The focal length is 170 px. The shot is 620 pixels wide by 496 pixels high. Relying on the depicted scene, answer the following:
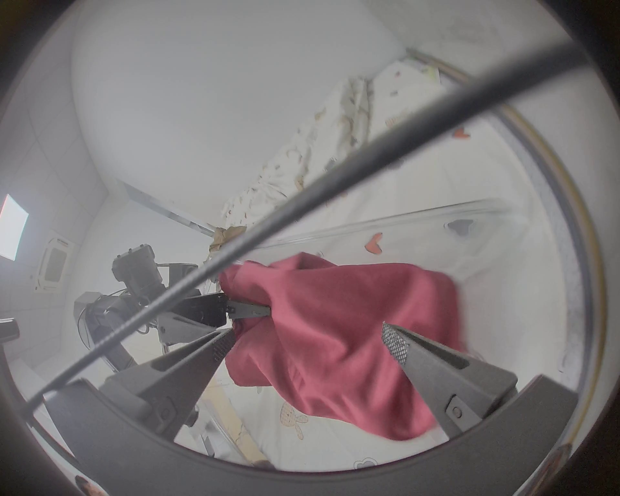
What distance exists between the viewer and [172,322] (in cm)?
11.6

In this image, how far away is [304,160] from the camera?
54.9 cm

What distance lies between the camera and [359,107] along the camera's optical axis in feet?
1.46

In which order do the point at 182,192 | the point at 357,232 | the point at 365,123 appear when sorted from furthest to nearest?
the point at 182,192
the point at 365,123
the point at 357,232

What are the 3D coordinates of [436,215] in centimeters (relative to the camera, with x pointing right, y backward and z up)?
(18.3, -20.5, 4.9)

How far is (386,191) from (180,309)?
37.0cm

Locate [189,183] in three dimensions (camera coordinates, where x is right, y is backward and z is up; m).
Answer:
(-1.364, -1.575, 0.744)

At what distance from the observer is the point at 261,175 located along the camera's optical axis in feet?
3.84

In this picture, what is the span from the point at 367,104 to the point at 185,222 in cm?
408.0

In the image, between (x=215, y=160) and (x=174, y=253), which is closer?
(x=215, y=160)

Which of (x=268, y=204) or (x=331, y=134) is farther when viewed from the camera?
(x=268, y=204)

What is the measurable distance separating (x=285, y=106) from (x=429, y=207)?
979mm

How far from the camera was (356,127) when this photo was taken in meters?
0.41

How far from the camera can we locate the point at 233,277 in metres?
0.21

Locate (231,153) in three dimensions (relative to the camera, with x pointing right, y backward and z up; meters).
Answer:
(-0.617, -1.151, 0.754)

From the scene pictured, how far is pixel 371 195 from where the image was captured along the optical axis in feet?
1.05

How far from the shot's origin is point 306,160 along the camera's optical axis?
548mm

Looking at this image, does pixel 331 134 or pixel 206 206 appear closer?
pixel 331 134

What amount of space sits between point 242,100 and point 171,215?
11.453ft

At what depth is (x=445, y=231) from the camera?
0.19 meters

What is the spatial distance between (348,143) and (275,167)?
67.6 centimetres

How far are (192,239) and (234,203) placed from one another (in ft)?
8.85

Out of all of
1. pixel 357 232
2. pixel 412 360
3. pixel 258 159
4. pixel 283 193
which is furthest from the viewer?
pixel 258 159
